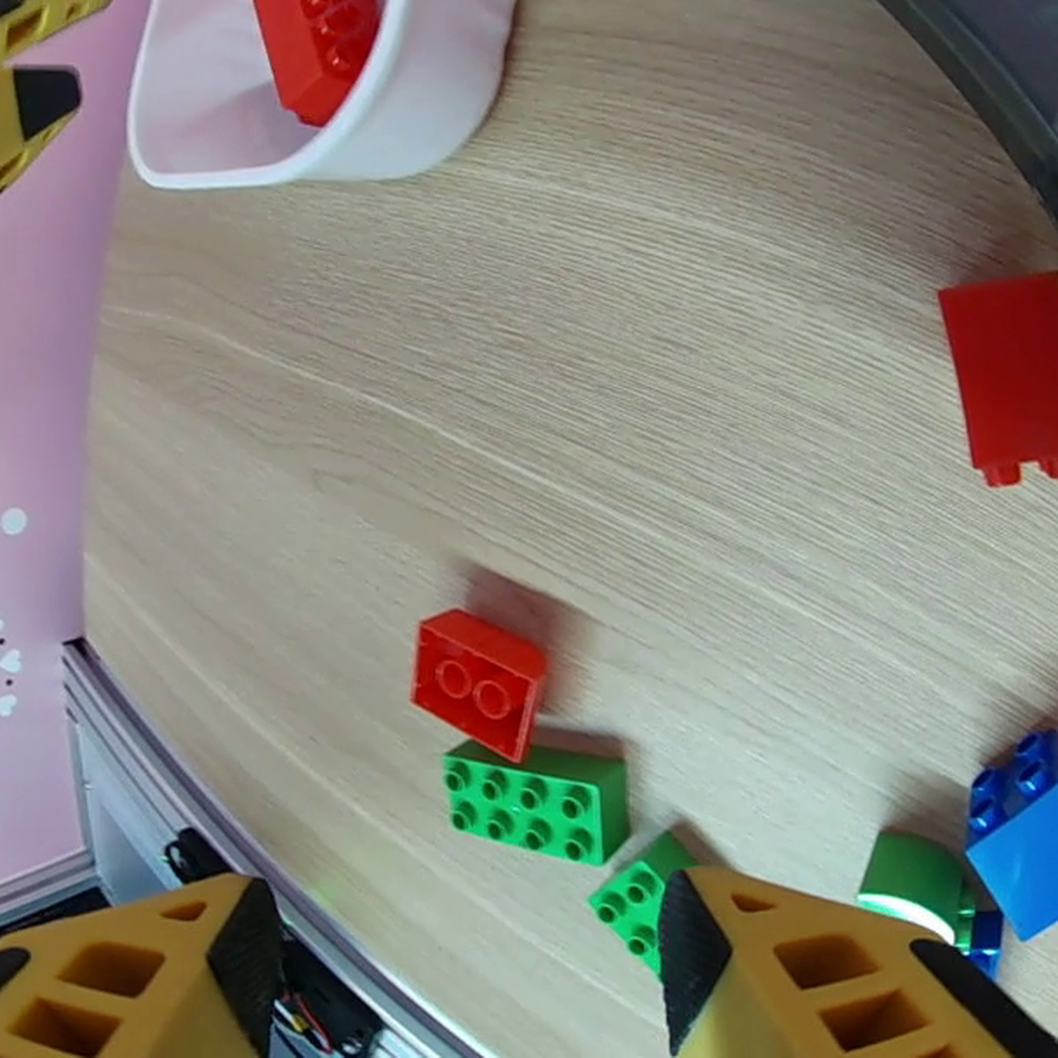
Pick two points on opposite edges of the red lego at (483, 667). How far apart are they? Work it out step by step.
True size ~ 3.7 cm
Endpoints: (454, 727), (503, 629)
Size in the image = sqrt((503 - 454)**2 + (727 - 629)**2) = 110 px
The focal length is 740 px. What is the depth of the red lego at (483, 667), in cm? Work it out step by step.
Distance from the camera = focal length * true size / size in the image = 740 * 3.7 / 110 = 24.9 cm
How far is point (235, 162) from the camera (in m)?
0.27
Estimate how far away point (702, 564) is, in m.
0.20
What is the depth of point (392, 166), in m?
0.21
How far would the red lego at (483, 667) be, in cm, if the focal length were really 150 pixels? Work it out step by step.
Distance from the camera = focal length * true size / size in the image = 150 * 3.7 / 110 = 5.0 cm
